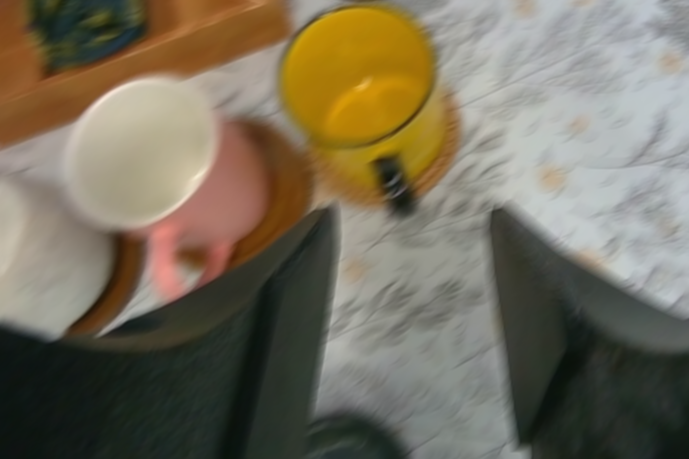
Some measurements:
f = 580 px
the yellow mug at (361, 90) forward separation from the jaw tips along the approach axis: 20.2 centimeters
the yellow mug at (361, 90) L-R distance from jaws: 3.6 centimeters left
